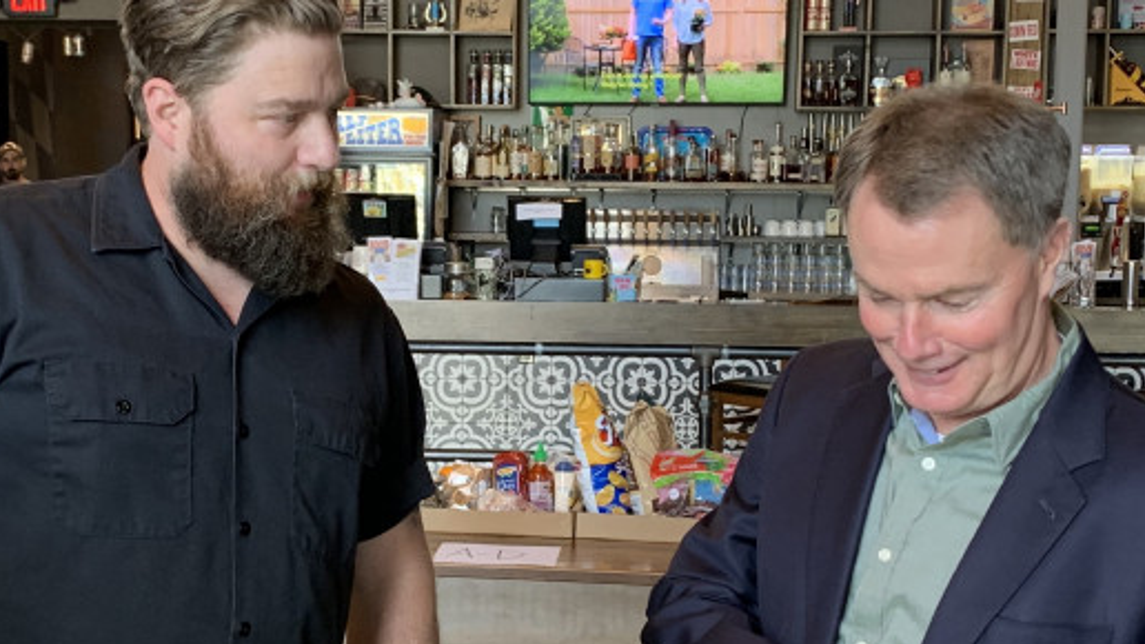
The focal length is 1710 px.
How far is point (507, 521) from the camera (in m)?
3.812
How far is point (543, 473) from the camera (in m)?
3.979
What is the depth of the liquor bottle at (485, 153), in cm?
1081.2
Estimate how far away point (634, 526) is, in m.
3.732
